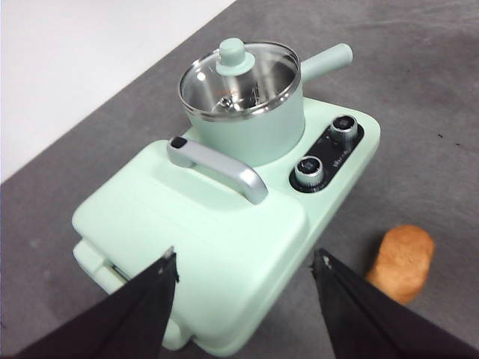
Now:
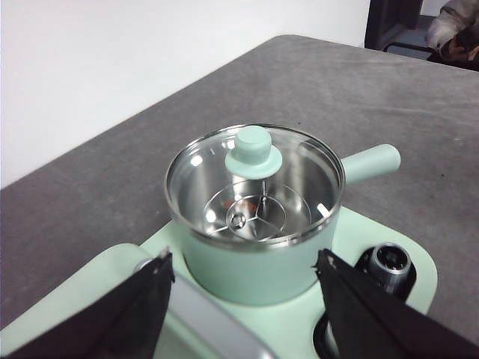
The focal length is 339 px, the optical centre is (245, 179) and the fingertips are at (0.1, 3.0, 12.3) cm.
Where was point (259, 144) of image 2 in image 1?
[235, 49]
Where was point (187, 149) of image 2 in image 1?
[192, 68]
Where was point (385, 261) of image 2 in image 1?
[339, 126]
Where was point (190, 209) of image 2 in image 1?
[201, 109]
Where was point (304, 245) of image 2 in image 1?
[274, 112]
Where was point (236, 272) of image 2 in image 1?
[235, 140]
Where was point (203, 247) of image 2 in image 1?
[211, 126]
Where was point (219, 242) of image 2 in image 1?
[219, 118]
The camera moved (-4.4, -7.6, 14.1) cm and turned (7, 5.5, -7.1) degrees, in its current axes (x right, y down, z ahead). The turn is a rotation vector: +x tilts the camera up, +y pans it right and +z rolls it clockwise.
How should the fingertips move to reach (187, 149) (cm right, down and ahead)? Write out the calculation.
Match in image 1: (192, 68)
Lens distortion: small
Without the rotation = (192, 68) rotated by (-7, -5.5, 7.1) degrees = (172, 103)
Parallax in y = 103 - 149 = -46 px
Pixels from centre = 103 - 179 = -76 px
Depth = (focal length · move down - pixels from centre · move ahead) / parallax = (339 · (-7.6) - (-76) · 14.1) / (-46) = (-2576.4 - (-1071.6)) / (-46) = -1504.8 / (-46) = 32.7 cm
Right of the camera = (x - centre x) · depth / focal length = (187 - 245) · 32.7 / 339 = -5.6 cm
Down from the camera = (y - centre y) · depth / focal length = (149 - 179) · 32.7 / 339 = -2.9 cm
From the fingertips = (right, down, depth) - fingertips = (-5.6, -2.9, 32.7) - (0.1, 3.0, 12.3) = (-5.7, -5.9, 20.4) cm
Would closing now pinch that exact spot? no
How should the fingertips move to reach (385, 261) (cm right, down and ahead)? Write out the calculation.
Match in image 1: (339, 126)
Lens distortion: small
Without the rotation = (339, 126) rotated by (-7, -5.5, 7.1) degrees = (307, 178)
Parallax in y = 178 - 261 = -83 px
Pixels from centre = 178 - 179 = -1 px
Depth = (focal length · move down - pixels from centre · move ahead) / parallax = (339 · (-7.6) - (-1) · 14.1) / (-83) = (-2576.4 - (-14.1)) / (-83) = -2562.3 / (-83) = 30.9 cm
Right of the camera = (x - centre x) · depth / focal length = (385 - 245) · 30.9 / 339 = 12.8 cm
Down from the camera = (y - centre y) · depth / focal length = (261 - 179) · 30.9 / 339 = 7.5 cm
From the fingertips = (right, down, depth) - fingertips = (12.8, 7.5, 30.9) - (0.1, 3.0, 12.3) = (12.7, 4.5, 18.6) cm
Would closing now pinch that exact spot? no
